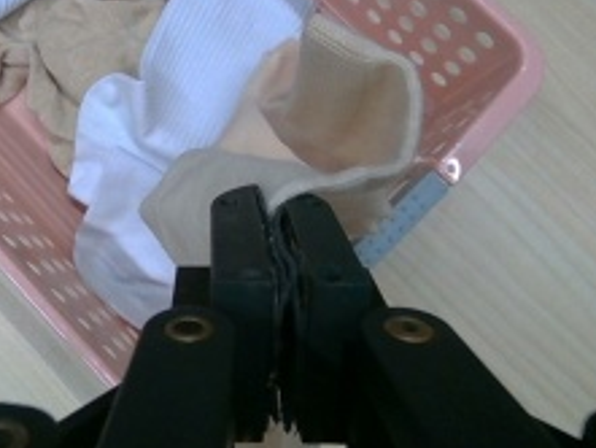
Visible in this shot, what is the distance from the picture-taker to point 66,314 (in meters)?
0.22

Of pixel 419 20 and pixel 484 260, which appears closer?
pixel 419 20

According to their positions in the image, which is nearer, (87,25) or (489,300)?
(87,25)

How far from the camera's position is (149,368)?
2.52 inches

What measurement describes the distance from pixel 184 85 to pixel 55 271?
0.11 m

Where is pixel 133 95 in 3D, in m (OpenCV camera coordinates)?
(-0.076, -0.059, 0.262)

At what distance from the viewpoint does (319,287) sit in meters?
0.08

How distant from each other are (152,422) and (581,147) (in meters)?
0.32

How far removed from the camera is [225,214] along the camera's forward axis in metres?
0.10

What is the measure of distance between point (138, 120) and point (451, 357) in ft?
0.74

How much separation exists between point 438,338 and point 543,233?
0.901 feet

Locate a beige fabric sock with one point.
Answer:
(346, 106)

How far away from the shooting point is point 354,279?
3.13 inches

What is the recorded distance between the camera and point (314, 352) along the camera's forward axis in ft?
0.26

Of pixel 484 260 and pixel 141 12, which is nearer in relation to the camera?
pixel 141 12

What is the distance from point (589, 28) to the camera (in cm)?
33.6

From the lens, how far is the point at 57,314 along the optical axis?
0.21 meters

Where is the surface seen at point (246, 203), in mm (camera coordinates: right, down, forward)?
(-10, -4, 111)
